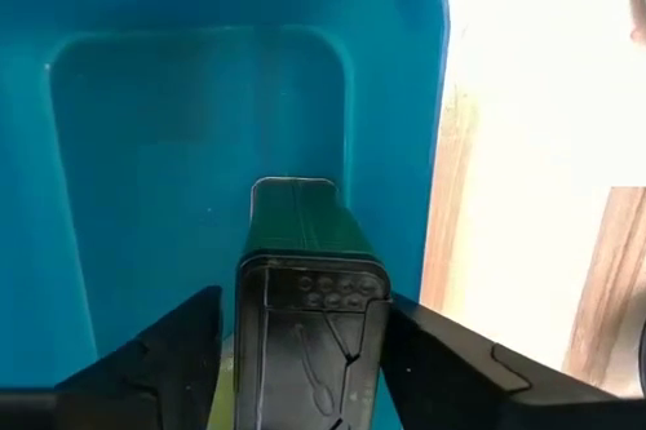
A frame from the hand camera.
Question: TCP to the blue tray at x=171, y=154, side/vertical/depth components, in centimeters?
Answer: left 4.4 centimetres, up 2.9 centimetres, forward 6.2 centimetres

